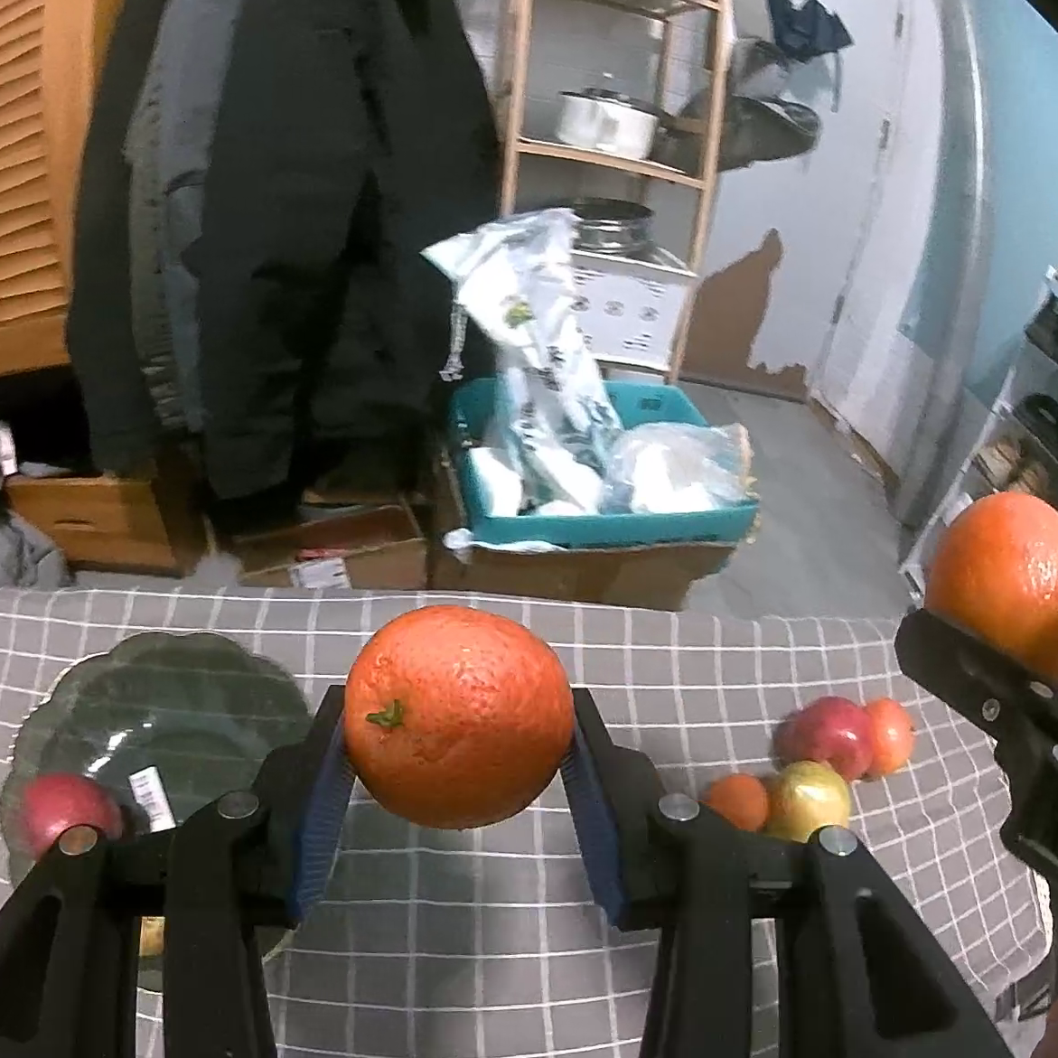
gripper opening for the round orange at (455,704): 42 millimeters
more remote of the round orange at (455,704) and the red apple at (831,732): the red apple
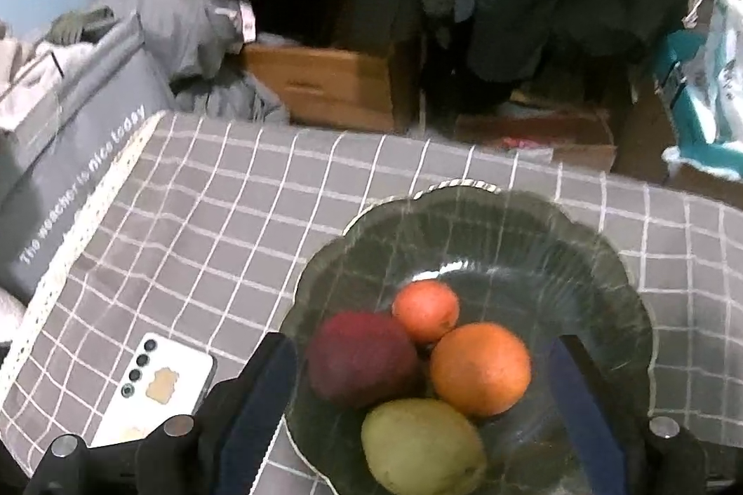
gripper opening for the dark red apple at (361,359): 66 millimeters
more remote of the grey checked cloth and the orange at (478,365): the grey checked cloth
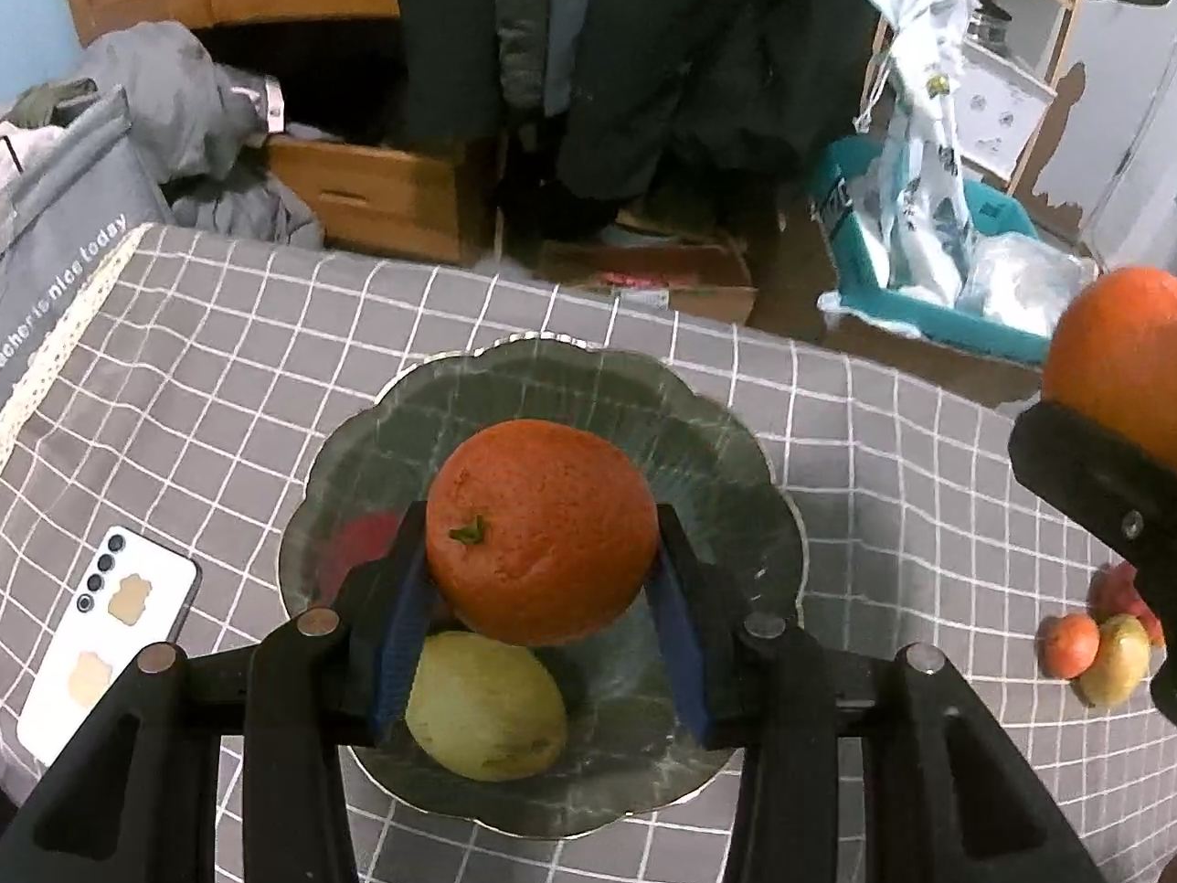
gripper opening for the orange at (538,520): 42 millimeters
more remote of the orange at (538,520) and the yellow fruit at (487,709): the yellow fruit
